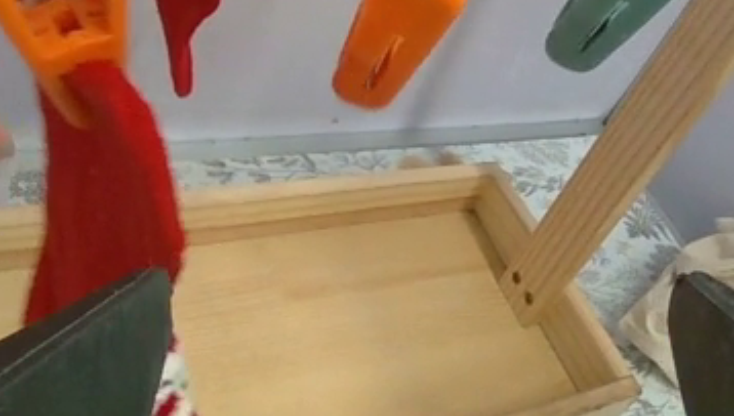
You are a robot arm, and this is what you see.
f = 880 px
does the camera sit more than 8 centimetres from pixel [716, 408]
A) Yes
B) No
A
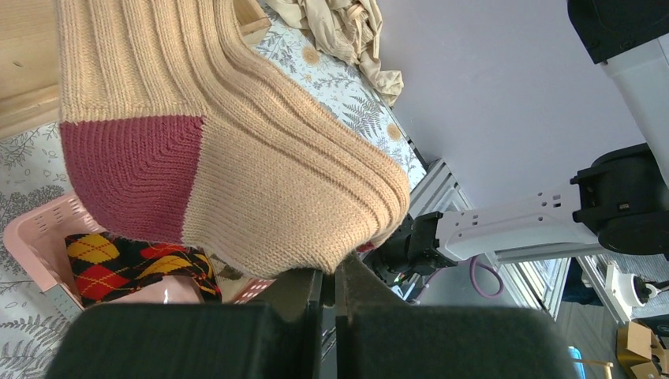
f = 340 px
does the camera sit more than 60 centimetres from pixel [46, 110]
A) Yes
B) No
B
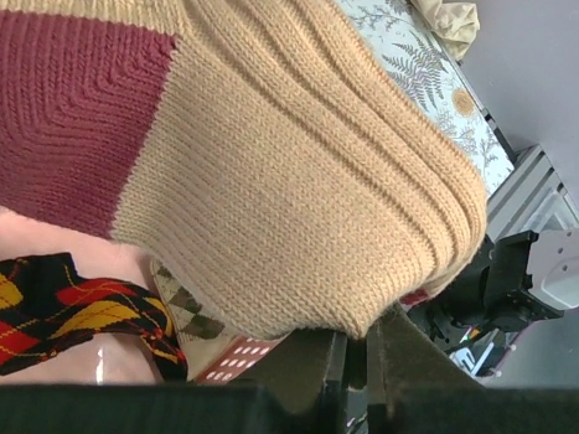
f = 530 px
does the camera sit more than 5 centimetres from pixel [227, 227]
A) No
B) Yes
B
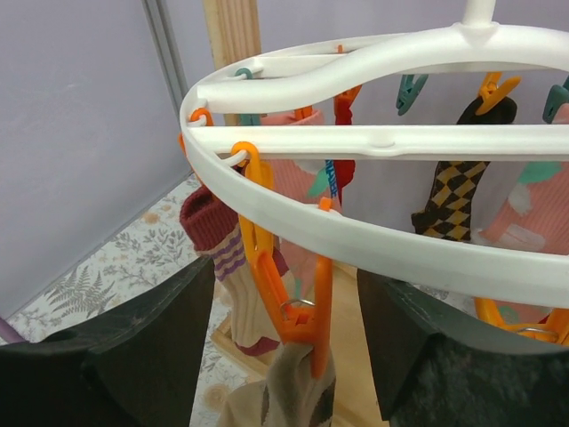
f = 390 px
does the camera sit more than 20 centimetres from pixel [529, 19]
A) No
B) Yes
B
